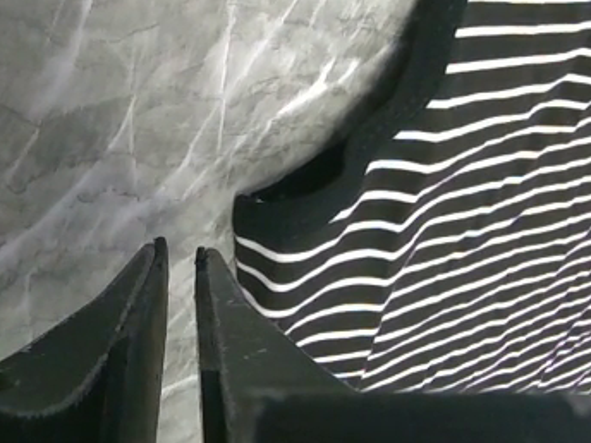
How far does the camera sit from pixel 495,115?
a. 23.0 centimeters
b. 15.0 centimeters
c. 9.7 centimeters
a.
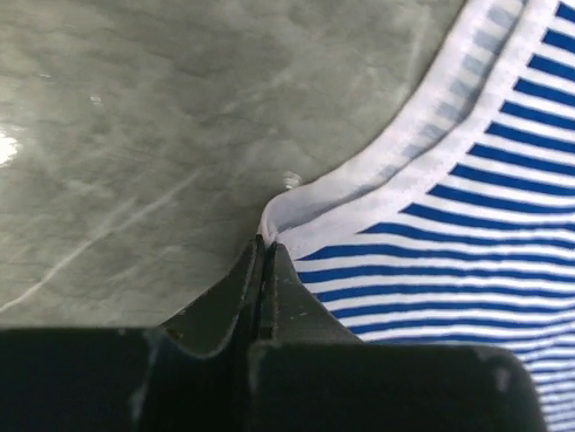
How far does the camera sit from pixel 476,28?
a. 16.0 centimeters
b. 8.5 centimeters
a.
